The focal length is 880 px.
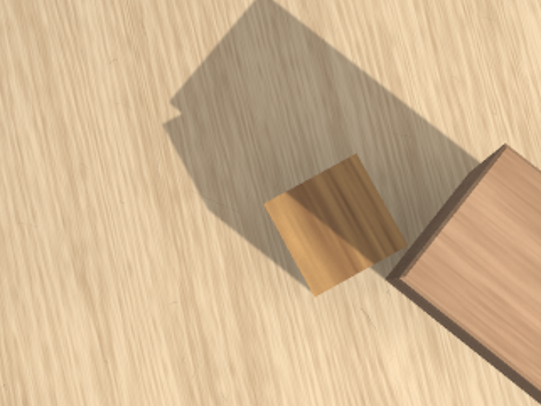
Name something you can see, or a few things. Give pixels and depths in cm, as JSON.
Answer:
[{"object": "block", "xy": [336, 224], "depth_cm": 33.8}]

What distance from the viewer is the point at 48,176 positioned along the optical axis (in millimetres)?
389

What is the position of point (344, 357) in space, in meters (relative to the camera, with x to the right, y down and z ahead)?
(0.032, 0.066, 0.373)

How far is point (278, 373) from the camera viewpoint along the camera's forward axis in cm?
37.5

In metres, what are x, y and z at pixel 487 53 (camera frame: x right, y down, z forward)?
(0.096, -0.066, 0.382)

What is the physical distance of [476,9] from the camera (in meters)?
0.38

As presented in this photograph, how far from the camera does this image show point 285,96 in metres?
0.39

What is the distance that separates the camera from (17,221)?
0.39 meters

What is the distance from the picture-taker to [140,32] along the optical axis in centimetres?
39.3

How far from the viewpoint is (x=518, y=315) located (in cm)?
29.0

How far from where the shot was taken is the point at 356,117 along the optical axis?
0.38m
